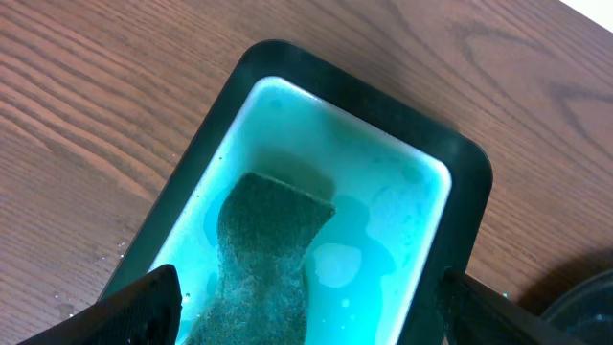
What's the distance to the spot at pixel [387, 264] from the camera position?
224 millimetres
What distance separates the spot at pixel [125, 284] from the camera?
190 millimetres
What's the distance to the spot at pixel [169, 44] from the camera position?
228 millimetres
